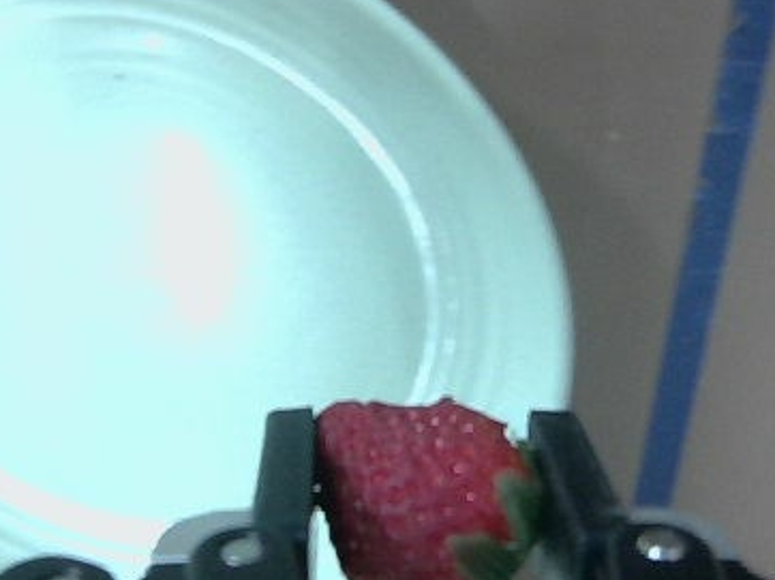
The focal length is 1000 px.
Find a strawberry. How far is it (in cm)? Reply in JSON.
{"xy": [429, 495], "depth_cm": 13.9}
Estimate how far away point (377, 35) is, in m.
0.188
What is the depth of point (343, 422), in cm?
15.2
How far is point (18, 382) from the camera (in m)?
0.248
